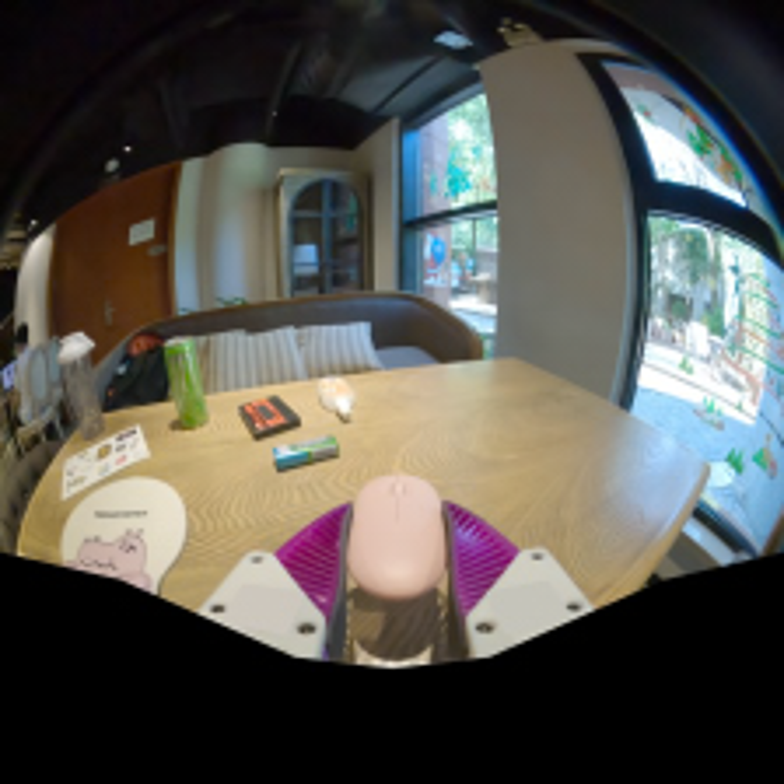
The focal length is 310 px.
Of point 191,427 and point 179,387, point 191,427 is lower.
